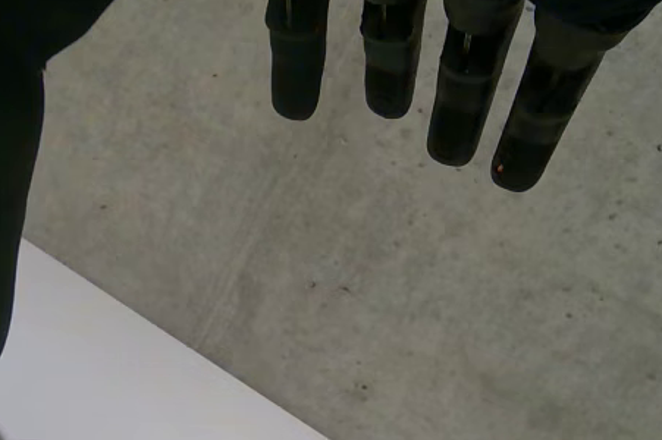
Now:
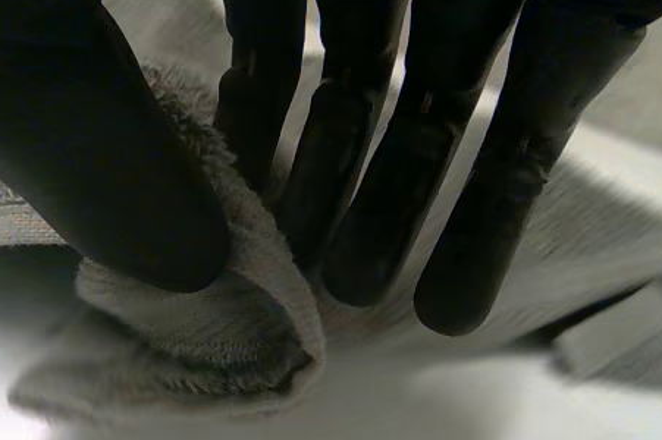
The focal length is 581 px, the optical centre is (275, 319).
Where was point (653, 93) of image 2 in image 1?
[380, 425]
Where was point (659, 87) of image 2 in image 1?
[384, 421]
